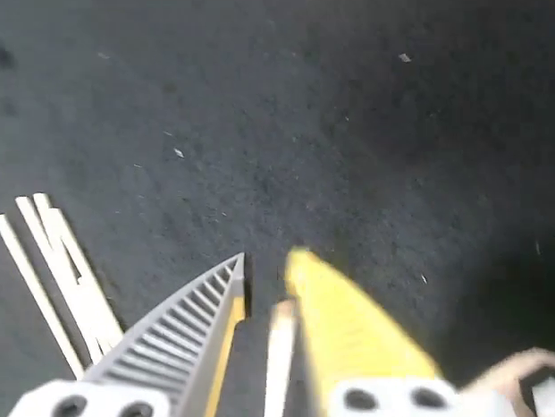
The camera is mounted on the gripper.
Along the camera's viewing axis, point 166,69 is 0.237 m out.
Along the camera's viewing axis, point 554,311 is 0.174 m out.
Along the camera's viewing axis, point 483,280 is 0.183 m out.
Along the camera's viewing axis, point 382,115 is 0.195 m out.
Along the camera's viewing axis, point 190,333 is 0.095 m out.
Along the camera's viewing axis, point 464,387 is 0.188 m out.
